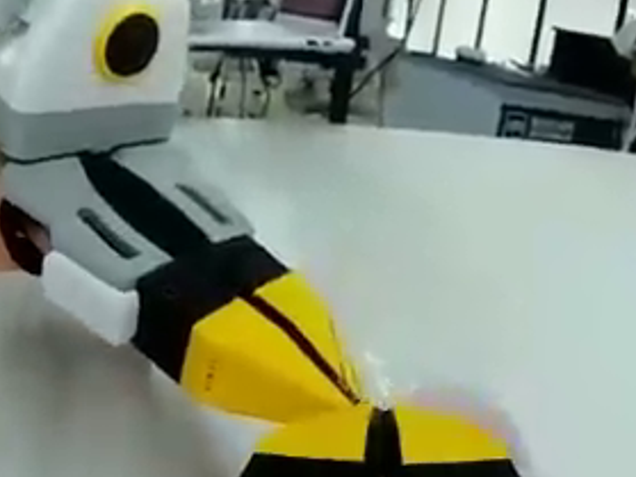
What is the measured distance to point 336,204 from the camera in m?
0.458

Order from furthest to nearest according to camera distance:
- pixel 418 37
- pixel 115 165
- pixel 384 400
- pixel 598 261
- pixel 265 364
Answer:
pixel 418 37
pixel 598 261
pixel 384 400
pixel 115 165
pixel 265 364

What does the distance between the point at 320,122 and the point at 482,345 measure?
1.904 ft

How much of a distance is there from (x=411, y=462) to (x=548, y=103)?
2593 mm

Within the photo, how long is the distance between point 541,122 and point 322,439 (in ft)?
8.428

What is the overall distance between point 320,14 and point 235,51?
16.8cm

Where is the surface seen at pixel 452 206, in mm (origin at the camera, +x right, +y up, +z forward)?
(140, 32, 491)

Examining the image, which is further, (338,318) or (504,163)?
(504,163)

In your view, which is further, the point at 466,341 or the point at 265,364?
the point at 466,341

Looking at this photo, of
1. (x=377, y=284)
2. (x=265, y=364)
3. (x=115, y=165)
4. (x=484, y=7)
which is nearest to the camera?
(x=265, y=364)

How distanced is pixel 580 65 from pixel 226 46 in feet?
11.508

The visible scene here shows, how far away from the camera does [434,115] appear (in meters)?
2.646

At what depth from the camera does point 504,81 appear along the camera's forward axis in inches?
87.33

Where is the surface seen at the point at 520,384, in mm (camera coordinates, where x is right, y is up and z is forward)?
(110, -84, 243)

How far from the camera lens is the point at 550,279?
1.183 feet

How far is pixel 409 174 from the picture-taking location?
57.8 cm

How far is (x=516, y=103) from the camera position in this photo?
2219 mm

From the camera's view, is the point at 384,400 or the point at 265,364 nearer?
the point at 265,364

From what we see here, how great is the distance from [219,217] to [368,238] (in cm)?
23.0

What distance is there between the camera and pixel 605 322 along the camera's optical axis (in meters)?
0.302

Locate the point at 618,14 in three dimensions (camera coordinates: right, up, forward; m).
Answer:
(2.513, 1.845, 3.160)

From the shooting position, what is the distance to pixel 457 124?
2484 mm

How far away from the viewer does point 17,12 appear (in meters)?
0.131
